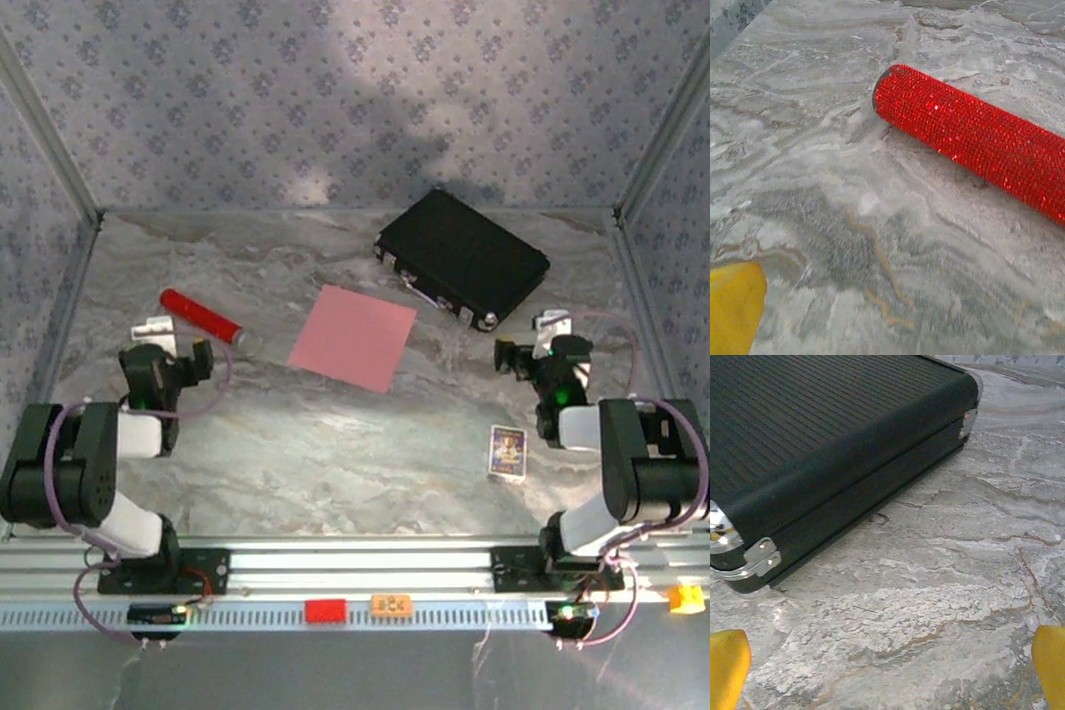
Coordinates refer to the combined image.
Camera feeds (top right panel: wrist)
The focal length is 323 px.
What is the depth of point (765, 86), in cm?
26.2
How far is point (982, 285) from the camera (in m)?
0.15
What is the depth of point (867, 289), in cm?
15.5
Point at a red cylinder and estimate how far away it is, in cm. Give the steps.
Position in the image: (1022, 158)
Endpoints: (1017, 198), (1049, 131)
Apparent size = √((1049 − 1017)² + (198 − 131)²) = 74 px
Actual size ≈ 3.7 cm
Depth = focal length × actual size ÷ apparent size = 323 × 3.7 ÷ 74 = 16.2 cm
